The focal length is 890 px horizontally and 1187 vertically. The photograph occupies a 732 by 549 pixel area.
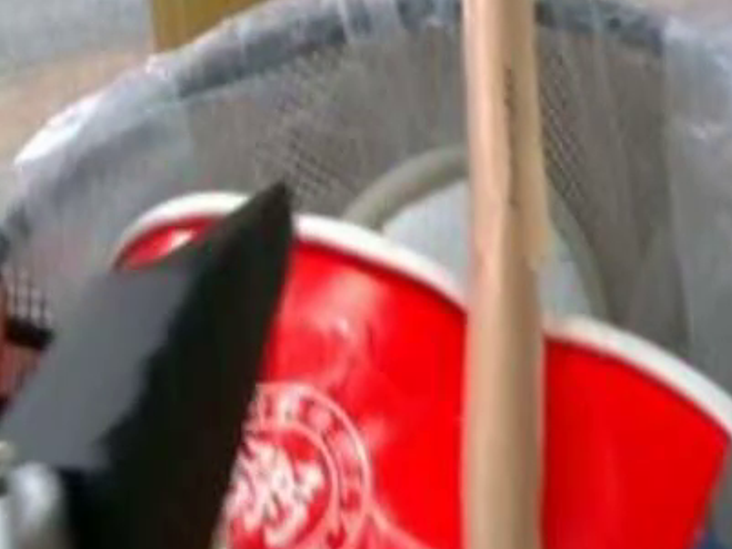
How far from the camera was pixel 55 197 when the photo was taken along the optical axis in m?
0.253

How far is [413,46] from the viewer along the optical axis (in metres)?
0.268

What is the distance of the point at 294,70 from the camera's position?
0.268 m

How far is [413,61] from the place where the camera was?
26.8 centimetres

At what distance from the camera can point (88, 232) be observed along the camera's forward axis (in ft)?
0.849

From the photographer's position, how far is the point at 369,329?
21.4cm

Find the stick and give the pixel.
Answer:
[499,314]
